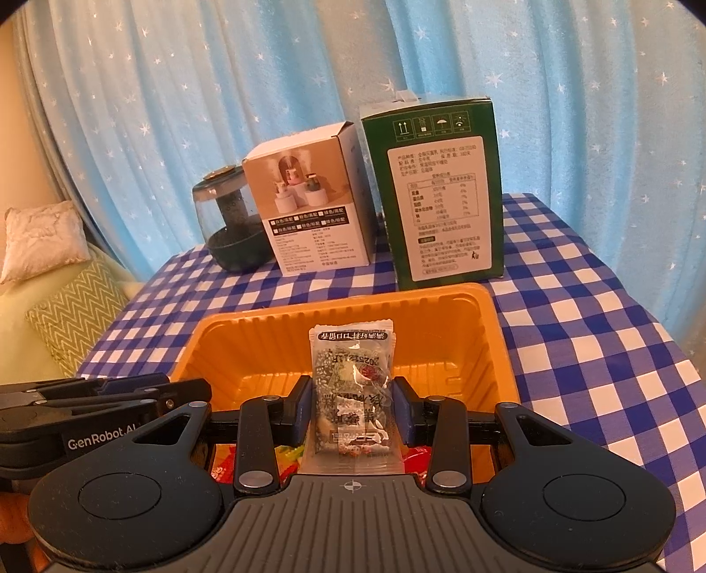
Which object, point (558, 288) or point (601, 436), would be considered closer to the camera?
point (601, 436)

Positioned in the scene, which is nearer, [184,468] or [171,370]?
[184,468]

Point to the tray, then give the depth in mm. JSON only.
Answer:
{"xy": [498, 352], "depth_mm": 203}

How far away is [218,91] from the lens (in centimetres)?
60.6

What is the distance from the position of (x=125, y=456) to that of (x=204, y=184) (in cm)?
49.7

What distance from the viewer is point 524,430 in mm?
76

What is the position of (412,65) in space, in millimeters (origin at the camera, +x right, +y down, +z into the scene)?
(119, -469, 513)

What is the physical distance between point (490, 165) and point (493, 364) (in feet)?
0.656

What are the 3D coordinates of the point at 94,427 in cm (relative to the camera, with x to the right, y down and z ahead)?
(-10.1, 4.8, 9.4)

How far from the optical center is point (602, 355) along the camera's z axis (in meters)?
0.239

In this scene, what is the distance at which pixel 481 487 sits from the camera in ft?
0.181

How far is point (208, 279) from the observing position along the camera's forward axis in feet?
1.781

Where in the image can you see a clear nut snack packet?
[350, 392]

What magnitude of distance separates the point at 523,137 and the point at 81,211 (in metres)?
1.587

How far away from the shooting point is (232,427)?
0.084 meters

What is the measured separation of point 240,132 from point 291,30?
10.82 inches

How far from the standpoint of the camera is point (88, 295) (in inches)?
36.88

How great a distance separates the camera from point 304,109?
0.643 m

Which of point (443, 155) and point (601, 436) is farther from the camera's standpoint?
point (443, 155)
